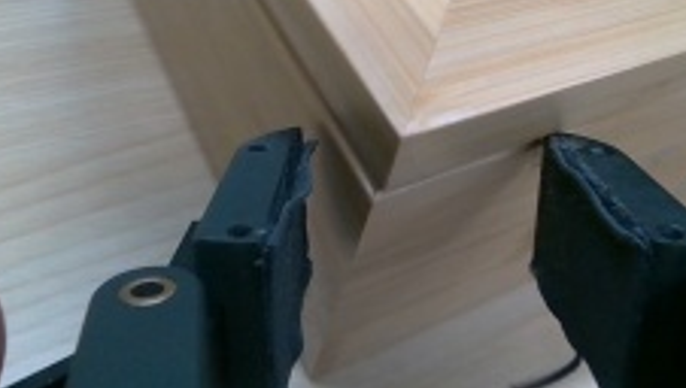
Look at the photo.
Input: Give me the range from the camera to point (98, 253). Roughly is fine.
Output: 16 cm
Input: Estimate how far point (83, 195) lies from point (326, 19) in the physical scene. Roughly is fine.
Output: 10 cm
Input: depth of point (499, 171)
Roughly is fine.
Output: 10 cm
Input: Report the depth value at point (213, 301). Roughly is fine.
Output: 7 cm
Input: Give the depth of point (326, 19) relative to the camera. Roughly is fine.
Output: 9 cm
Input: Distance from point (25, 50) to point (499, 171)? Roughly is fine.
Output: 15 cm
